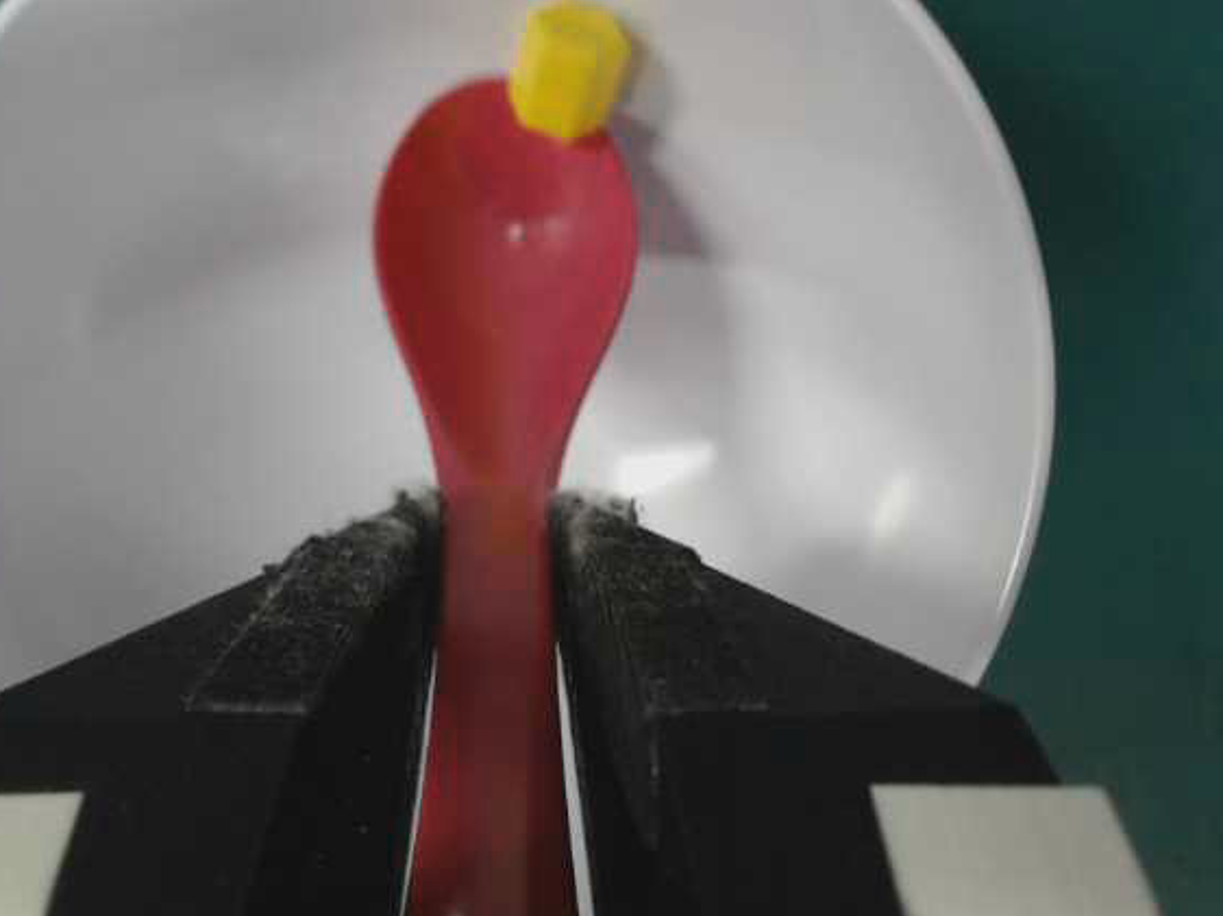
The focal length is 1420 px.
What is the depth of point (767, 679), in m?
0.090
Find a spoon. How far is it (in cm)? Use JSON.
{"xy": [508, 299], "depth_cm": 18.0}
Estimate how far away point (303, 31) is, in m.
0.215
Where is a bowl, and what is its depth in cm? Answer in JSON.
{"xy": [159, 364], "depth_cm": 22.5}
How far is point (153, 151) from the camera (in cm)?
21.3
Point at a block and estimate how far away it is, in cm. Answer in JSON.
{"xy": [571, 70], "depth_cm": 19.2}
